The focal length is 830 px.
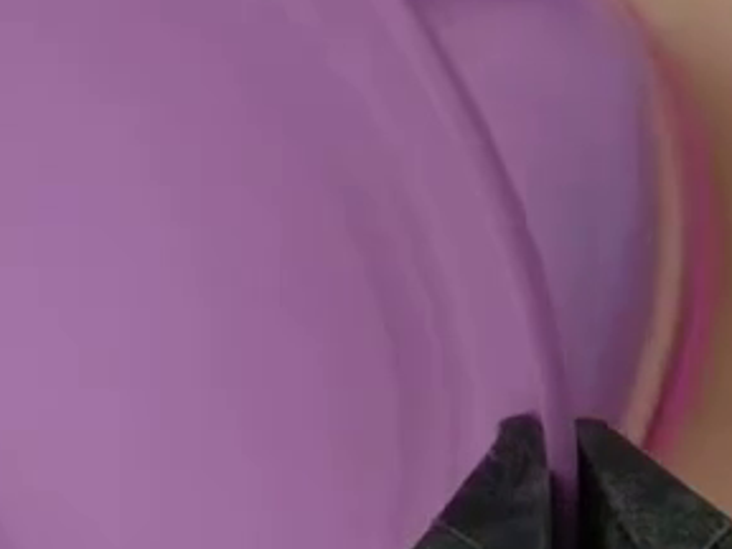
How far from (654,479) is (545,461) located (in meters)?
0.012

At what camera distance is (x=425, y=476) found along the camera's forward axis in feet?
0.393

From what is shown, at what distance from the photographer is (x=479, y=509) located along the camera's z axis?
2.98 inches

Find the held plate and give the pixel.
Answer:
[54,242]

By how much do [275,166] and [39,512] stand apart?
0.083 meters

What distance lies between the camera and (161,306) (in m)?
0.138

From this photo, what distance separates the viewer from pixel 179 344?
0.139 m

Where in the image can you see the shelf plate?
(560, 141)

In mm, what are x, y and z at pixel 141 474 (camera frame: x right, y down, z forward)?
(-39, 35, 149)

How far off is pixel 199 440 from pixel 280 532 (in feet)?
0.068

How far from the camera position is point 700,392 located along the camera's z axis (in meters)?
0.182

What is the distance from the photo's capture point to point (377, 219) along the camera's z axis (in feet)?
0.371

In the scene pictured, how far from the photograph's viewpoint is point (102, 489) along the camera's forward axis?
0.152 meters

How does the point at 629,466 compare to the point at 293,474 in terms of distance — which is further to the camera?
the point at 293,474

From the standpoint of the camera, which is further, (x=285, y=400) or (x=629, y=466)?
(x=285, y=400)

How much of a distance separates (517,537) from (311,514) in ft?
0.232

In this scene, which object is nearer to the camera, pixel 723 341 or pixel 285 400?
pixel 285 400

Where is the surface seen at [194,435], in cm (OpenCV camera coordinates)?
(-2.8, 2.7, 14.4)

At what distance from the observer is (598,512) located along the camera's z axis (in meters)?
0.080
